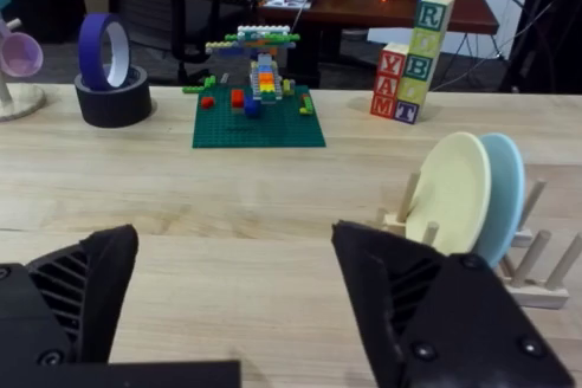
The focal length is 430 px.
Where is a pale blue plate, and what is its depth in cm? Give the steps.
Pixel: (506, 166)
Edges: (496, 265), (503, 135)
Size in the image = sqrt((503 - 496)**2 + (265 - 135)**2) = 130 px
Physical size ~ 9.4 cm
Distance from the camera = focal length * physical size / size in the image = 430 * 9.4 / 130 = 31.1 cm
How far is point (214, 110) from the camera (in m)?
0.586
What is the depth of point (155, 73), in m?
2.414
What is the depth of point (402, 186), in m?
0.462
